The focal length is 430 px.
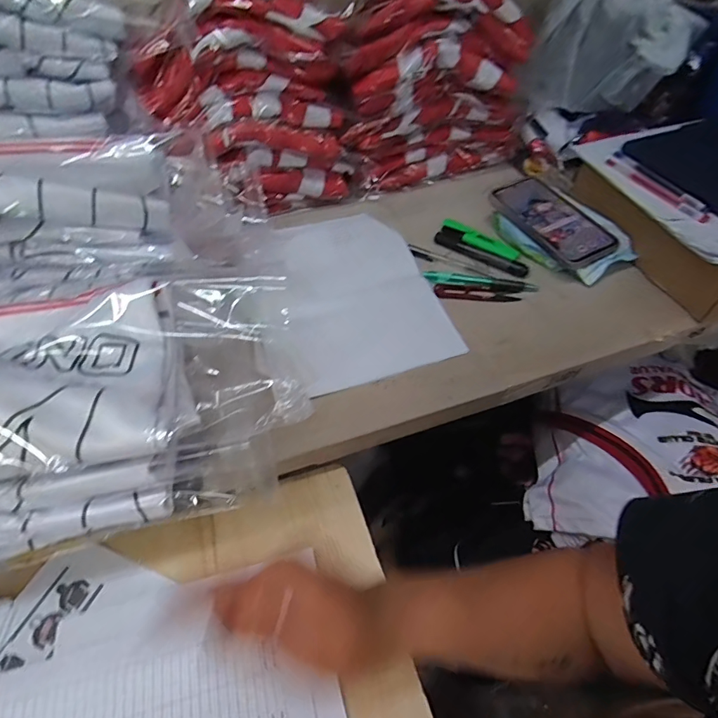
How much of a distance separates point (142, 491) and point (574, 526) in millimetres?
539

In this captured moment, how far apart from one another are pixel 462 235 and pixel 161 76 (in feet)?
1.331

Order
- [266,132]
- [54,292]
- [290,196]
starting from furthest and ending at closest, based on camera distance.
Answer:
[290,196] → [266,132] → [54,292]

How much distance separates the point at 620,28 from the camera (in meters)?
0.536

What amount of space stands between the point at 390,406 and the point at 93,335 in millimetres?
279

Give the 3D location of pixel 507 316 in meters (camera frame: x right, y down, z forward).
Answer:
(0.174, -0.050, 0.502)

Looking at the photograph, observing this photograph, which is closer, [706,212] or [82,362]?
[82,362]

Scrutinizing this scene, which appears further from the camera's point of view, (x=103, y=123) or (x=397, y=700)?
(x=103, y=123)

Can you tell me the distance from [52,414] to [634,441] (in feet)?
2.143

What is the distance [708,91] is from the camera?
2.283 ft

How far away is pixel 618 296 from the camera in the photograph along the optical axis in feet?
1.661

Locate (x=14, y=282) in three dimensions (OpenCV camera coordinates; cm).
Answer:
(-32.7, -7.3, 40.8)

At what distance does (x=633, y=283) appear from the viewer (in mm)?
517

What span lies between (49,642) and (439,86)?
755mm

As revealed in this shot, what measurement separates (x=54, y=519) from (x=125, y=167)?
1.166ft

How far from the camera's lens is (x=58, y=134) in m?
0.483

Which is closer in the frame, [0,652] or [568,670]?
[568,670]

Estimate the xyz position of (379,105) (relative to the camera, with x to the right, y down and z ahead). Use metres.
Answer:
(0.028, -0.346, 0.586)

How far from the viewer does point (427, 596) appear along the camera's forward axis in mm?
294

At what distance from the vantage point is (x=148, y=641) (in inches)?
14.01

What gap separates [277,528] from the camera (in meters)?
0.417

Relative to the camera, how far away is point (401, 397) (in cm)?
44.9

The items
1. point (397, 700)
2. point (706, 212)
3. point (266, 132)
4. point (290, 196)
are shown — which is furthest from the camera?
point (290, 196)
